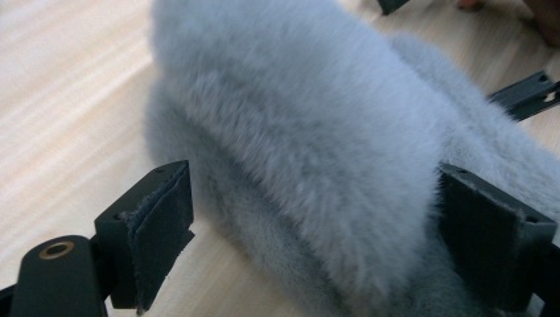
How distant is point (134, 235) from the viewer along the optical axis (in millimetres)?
62

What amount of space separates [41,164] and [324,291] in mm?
129

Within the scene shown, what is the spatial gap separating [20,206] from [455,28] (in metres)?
0.252

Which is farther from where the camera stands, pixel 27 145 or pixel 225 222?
pixel 27 145

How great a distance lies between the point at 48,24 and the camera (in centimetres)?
15.1

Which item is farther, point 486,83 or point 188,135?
point 486,83

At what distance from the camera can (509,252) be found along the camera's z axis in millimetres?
67

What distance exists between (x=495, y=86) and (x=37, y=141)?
9.57 inches

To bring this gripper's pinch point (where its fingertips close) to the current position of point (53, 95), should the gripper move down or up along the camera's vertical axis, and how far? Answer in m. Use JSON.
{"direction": "up", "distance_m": 0.038}

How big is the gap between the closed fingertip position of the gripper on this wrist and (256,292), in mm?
50

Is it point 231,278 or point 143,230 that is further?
point 231,278

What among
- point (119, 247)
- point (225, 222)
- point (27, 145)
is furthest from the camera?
point (27, 145)

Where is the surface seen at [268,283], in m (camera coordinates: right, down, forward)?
(-0.004, 0.048, 0.110)

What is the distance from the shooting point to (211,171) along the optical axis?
0.111 meters

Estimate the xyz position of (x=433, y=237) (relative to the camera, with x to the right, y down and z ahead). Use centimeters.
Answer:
(4.8, 2.5, 9.0)

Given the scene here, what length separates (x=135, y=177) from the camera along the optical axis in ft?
0.415

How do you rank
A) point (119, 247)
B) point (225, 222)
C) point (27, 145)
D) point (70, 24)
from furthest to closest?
point (70, 24)
point (27, 145)
point (225, 222)
point (119, 247)

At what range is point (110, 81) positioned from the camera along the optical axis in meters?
0.142

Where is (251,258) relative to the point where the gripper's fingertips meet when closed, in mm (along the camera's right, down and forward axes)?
(-21, 31, -4)

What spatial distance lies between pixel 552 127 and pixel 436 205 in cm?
13.1

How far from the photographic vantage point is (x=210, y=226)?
106 mm

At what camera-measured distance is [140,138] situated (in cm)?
13.1

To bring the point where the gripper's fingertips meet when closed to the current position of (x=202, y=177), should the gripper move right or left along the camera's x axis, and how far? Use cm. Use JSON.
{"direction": "left", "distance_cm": 3.9}

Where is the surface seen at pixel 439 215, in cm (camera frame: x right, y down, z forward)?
(5.0, 1.8, 9.0)

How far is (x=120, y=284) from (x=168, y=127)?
71 millimetres

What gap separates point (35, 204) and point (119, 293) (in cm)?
8.5

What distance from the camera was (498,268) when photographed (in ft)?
0.228
